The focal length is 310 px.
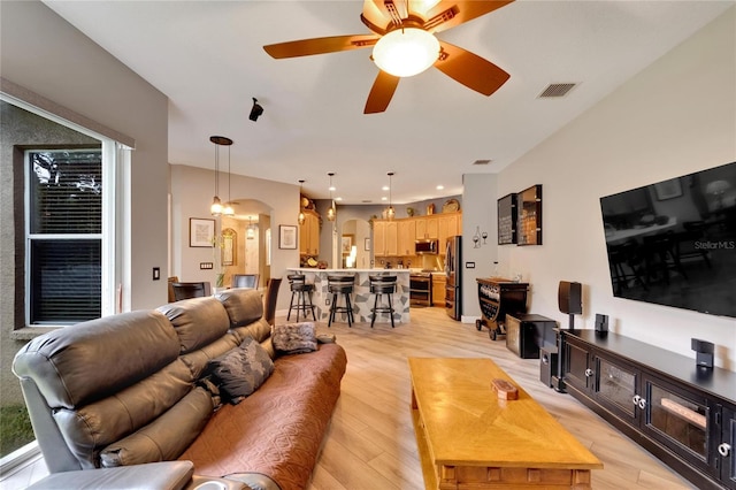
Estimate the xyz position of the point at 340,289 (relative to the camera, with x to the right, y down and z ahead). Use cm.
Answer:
(-48, 79, 561)

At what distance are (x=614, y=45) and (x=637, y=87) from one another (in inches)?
25.3

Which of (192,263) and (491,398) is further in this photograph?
(192,263)

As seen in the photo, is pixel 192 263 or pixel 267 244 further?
pixel 267 244

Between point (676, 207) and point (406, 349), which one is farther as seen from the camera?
point (406, 349)

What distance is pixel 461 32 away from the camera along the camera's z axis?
2146mm

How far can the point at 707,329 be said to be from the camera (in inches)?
82.6

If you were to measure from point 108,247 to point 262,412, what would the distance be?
190 centimetres

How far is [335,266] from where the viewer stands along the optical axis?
923 centimetres

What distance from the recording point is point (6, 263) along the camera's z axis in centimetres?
206

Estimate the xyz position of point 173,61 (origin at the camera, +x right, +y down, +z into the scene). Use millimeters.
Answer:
(-1548, -1457, 2486)

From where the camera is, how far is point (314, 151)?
4.64 meters

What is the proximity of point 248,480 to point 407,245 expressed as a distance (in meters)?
7.87

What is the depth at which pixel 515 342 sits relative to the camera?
4.13 metres

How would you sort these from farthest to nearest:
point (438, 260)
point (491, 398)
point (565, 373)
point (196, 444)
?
point (438, 260) → point (565, 373) → point (491, 398) → point (196, 444)

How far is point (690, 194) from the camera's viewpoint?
2.04 metres

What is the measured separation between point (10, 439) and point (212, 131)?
3.29 meters

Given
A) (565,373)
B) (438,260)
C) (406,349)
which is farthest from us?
(438,260)

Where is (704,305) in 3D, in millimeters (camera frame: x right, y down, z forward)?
(2147, 385, 1998)

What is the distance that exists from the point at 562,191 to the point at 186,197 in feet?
18.9

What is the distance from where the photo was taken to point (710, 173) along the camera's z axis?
1.92 meters

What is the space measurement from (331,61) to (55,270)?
266cm

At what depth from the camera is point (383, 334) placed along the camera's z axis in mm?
5180
